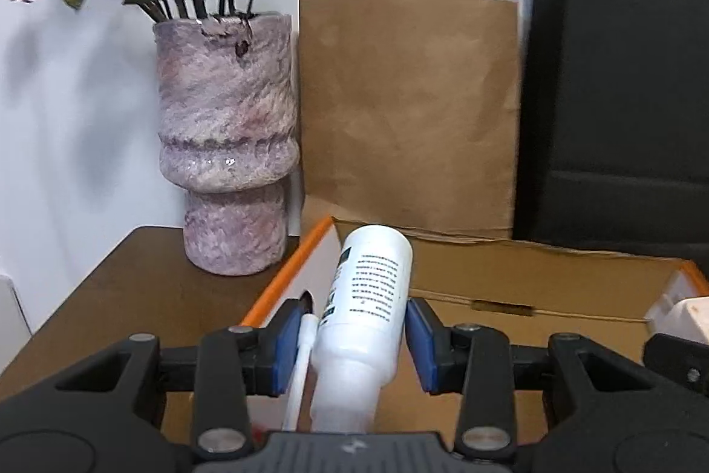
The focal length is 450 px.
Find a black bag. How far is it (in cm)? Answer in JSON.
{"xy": [643, 95], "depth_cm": 32.3}
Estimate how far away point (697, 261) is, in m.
0.365
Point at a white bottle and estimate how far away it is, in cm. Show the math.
Pixel: (364, 308)
Endpoints: (318, 324), (402, 337)
Size in pixels = √((402 − 318)² + (337 − 324)²) = 85 px
Actual size ≈ 2.5 cm
Distance = focal length × actual size / size in pixels = 450 × 2.5 / 85 = 13.2 cm
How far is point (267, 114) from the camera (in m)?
0.371
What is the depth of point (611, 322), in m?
0.356
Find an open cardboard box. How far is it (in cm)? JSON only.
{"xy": [539, 277], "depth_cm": 36.4}
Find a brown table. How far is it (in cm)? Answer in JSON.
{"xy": [128, 295], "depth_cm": 38.2}
